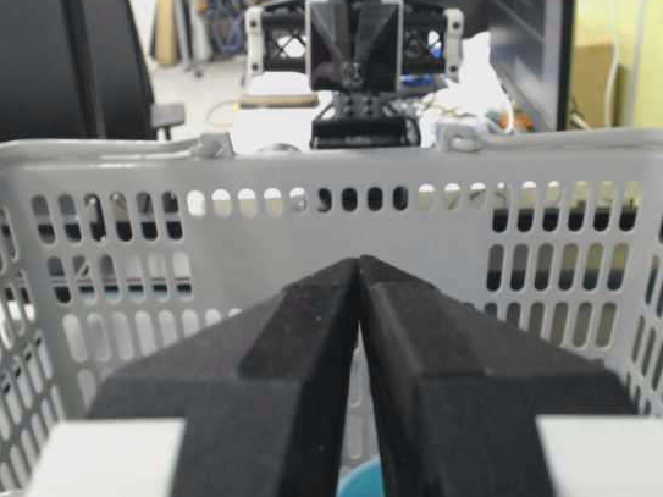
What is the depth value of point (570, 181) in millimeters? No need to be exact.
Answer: 471 mm.
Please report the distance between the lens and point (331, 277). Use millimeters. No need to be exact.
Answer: 137 mm.
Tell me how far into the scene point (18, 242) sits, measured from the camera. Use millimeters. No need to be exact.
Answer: 473 mm.
